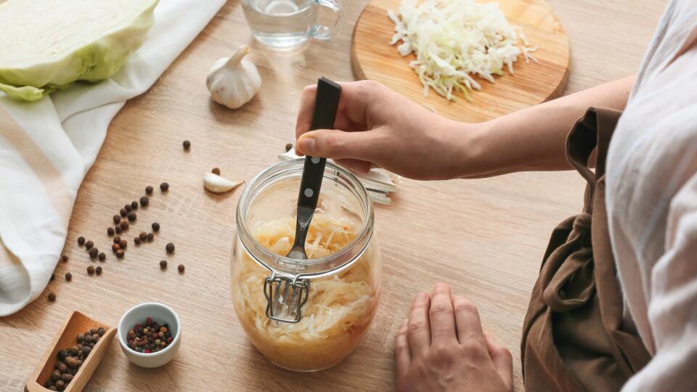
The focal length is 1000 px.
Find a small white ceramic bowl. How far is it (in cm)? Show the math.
Position in the image: (157, 316)
Edges: (148, 302), (152, 366)
Span in pixels = sqrt((152 - 148)^2 + (366 - 302)^2) = 64 px
True span: about 4.9 cm
Distance from the camera = focal length * true span / span in pixels = 1000 * 4.9 / 64 = 76.6 cm
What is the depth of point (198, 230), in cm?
85.0
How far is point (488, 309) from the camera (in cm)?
80.9
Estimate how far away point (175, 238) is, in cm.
84.4
